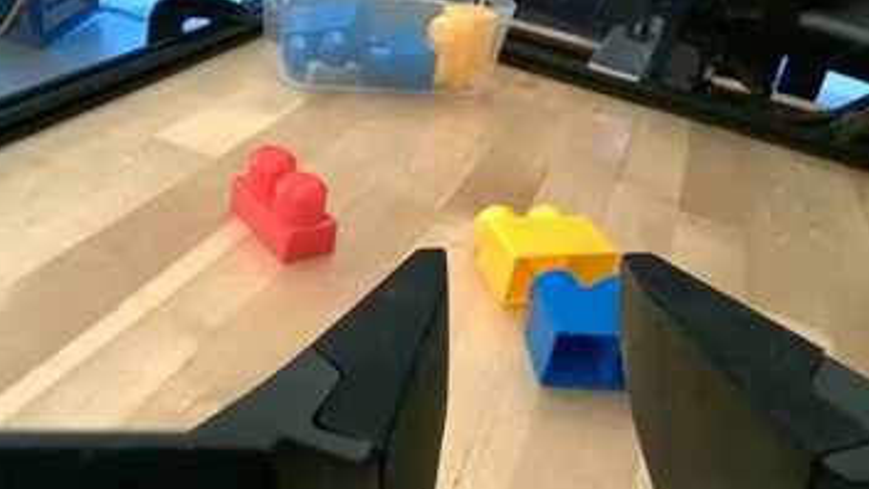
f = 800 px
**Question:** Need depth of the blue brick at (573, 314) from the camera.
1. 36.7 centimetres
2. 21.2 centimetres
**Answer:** 1.

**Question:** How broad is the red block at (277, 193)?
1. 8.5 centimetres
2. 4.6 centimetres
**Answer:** 2.

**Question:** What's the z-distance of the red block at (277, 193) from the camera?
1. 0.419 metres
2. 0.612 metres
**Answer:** 1.

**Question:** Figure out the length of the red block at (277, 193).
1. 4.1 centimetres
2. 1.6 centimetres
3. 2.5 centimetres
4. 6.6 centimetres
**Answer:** 4.

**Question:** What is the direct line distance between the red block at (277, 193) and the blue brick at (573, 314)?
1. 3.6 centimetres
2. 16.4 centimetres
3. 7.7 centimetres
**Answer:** 2.

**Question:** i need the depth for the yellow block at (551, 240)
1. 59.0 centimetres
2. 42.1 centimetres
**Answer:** 2.

